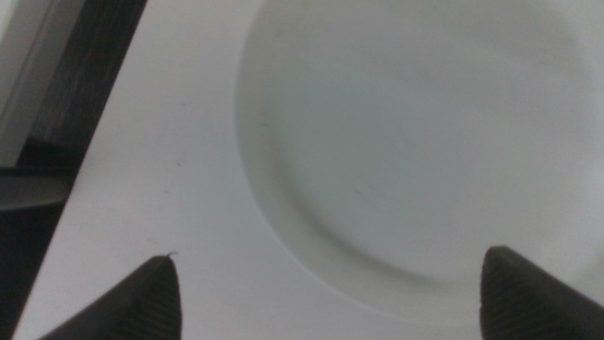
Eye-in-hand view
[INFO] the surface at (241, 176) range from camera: 23.3 cm
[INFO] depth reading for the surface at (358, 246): 23.3 cm
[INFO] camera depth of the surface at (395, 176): 23.3 cm
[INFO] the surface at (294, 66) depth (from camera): 23.4 cm
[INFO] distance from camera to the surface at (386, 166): 23.3 cm
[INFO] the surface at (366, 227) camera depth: 23.3 cm
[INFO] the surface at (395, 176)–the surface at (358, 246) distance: 3.7 cm
